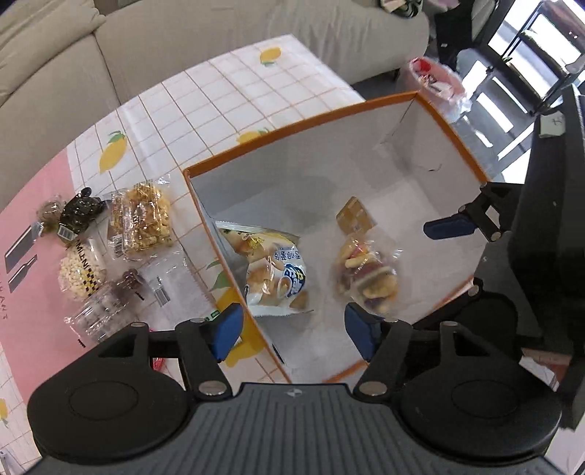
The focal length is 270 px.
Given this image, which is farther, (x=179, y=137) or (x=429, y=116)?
(x=179, y=137)

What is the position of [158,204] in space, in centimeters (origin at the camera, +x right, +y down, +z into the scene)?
(-16.8, -5.0, 30.5)

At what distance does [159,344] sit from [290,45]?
57.7cm

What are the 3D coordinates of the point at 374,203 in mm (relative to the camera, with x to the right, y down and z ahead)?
(108, -56, 357)

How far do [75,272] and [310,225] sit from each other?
1.051 feet

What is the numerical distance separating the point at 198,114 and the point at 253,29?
29.2cm

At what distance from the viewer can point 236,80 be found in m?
0.406

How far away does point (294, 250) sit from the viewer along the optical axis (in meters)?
0.282

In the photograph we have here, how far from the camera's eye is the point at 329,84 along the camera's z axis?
0.420 meters

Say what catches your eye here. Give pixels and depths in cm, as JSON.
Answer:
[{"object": "pink bag", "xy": [436, 84], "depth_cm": 73.9}, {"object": "beige sofa", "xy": [164, 40], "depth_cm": 43.2}, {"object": "lemon-print tablecloth", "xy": [219, 91], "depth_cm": 39.7}, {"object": "orange-rimmed white box", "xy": [311, 121], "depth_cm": 25.0}]

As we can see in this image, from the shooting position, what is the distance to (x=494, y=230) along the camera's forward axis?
0.138 m

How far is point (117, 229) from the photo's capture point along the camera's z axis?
29.0cm

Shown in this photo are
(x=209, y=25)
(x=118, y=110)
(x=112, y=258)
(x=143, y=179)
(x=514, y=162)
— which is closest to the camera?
(x=112, y=258)

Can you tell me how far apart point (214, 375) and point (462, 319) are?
0.119 meters

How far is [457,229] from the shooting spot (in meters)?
0.188

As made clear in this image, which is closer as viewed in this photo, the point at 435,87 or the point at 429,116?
the point at 429,116

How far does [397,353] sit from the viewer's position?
0.075 m

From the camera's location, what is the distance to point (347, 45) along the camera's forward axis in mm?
606
